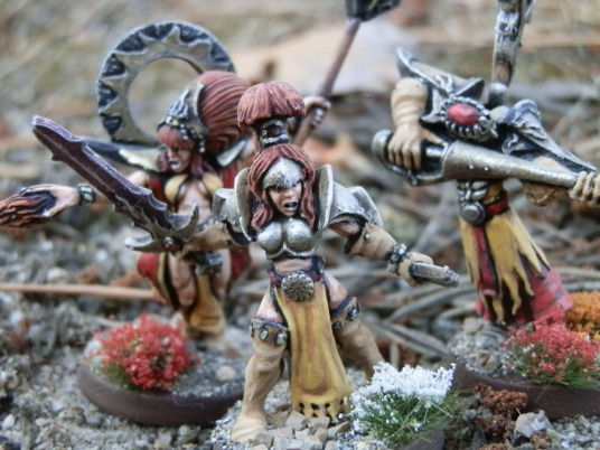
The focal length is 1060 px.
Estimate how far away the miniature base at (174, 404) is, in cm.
14.8
